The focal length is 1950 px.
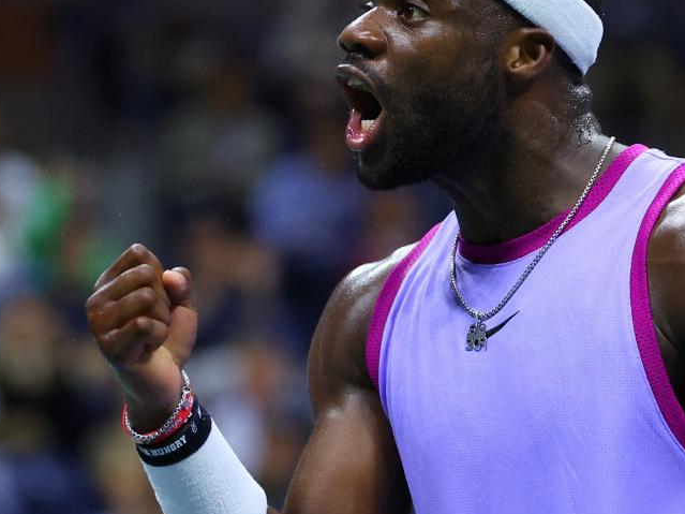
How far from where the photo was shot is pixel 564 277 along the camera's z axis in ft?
9.69

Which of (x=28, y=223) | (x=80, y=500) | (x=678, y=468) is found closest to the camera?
(x=678, y=468)

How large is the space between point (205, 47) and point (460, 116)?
993 centimetres

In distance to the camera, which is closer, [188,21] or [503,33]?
[503,33]

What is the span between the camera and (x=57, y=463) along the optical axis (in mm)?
9510

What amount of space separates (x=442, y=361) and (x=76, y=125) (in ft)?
35.9

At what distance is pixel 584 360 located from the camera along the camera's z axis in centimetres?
286

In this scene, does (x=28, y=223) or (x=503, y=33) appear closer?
(x=503, y=33)

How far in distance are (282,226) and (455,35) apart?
8.20 m

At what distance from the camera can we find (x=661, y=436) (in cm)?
281

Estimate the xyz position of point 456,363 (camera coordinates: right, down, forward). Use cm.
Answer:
(18, 17, 303)

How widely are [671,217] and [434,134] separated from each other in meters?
0.39

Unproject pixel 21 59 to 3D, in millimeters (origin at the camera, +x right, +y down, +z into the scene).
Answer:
(-2346, -1444, 14381)

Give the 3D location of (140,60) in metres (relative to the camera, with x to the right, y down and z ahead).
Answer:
(-1.33, -1.29, 12.91)

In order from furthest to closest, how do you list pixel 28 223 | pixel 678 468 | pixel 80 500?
pixel 28 223 → pixel 80 500 → pixel 678 468

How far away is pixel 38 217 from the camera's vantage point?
11.2 metres

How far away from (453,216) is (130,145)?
9.60 metres

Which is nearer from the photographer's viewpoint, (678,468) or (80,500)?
(678,468)

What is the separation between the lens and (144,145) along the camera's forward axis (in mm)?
12725

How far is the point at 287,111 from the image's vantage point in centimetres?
1241

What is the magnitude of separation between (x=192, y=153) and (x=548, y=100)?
899cm

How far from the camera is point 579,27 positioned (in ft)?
10.1

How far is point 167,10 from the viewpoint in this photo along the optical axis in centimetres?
1422
